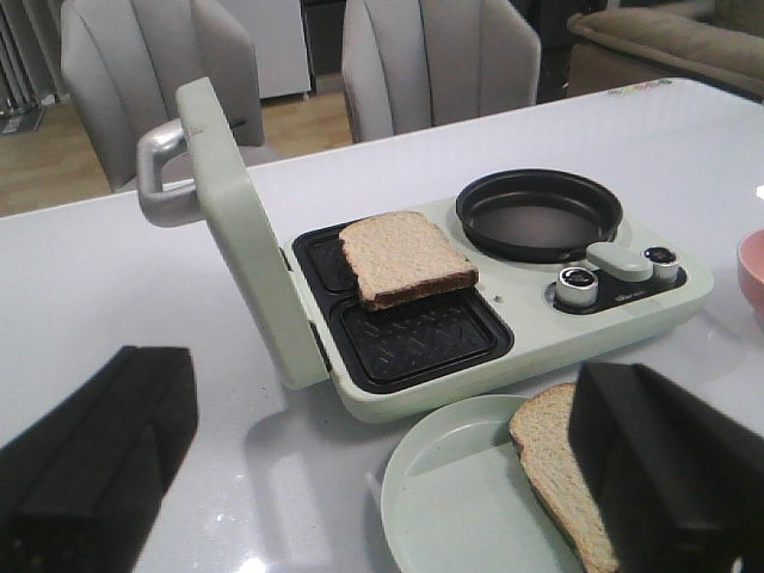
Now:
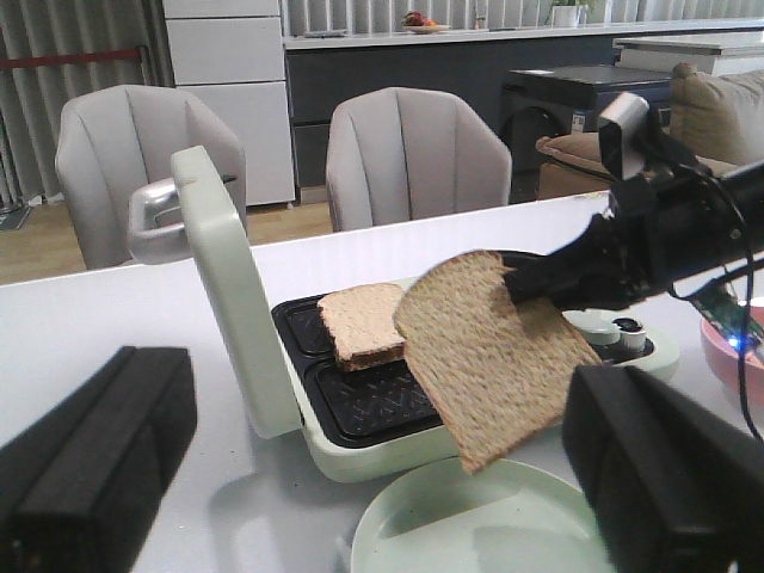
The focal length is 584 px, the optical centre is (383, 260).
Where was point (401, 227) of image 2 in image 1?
[423, 135]
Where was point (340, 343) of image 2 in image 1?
[363, 281]
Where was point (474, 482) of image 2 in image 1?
[503, 418]
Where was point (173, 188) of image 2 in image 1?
[181, 132]
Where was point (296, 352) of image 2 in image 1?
[320, 289]
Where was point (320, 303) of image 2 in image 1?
[341, 235]
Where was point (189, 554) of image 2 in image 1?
[228, 490]
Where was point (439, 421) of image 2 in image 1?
[466, 364]
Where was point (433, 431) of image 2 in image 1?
[459, 374]
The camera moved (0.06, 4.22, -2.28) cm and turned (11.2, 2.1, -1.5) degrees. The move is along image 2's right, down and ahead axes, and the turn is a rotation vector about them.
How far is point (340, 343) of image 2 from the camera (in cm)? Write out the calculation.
Same point in image 1: (363, 281)
Lens distortion: small
With the camera's turn undone = (363, 281) rotated by (-11.2, -2.1, 1.5) degrees = (339, 397)
Disparity in y = 397 - 343 = 54 px
Pixels from centre = 397 - 260 = 137 px
Depth = (focal length * move down - pixels from centre * move ahead) / disparity = (584 * 4.22 - 137 * (-2.28)) / 54 = (2464.48 - (-312.36)) / 54 = 2776.84 / 54 = 51.4 cm
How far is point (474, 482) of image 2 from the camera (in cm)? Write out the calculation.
Same point in image 1: (503, 418)
Lens distortion: small
With the camera's turn undone = (503, 418) rotated by (-11.2, -2.1, 1.5) degrees = (483, 551)
Disparity in y = 551 - 482 = 69 px
Pixels from centre = 551 - 260 = 291 px
Depth = (focal length * move down - pixels from centre * move ahead) / disparity = (584 * 4.22 - 291 * (-2.28)) / 69 = (2464.48 - (-663.48)) / 69 = 3127.96 / 69 = 45.3 cm
